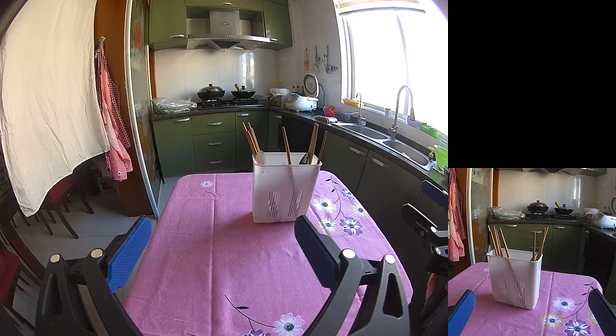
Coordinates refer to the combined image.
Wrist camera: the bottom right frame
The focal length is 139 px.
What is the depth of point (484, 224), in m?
1.74
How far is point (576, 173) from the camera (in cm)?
190.3
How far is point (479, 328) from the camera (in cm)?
30.3
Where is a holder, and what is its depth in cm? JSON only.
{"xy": [515, 278], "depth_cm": 35.3}
